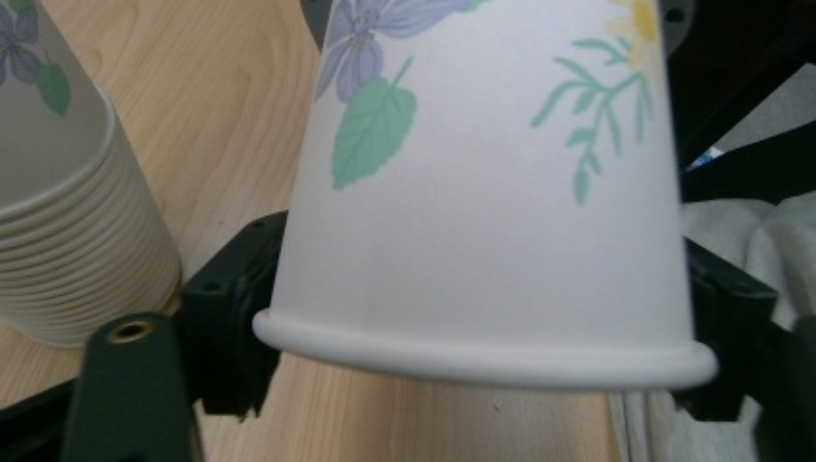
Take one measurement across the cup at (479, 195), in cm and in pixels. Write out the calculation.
True size ~ 6.2 cm
Edges: (293, 195), (678, 195)
Size in the image = 678 - 293 = 385 px
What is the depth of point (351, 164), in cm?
6.3
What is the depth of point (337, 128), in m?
0.066
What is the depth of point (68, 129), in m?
0.122
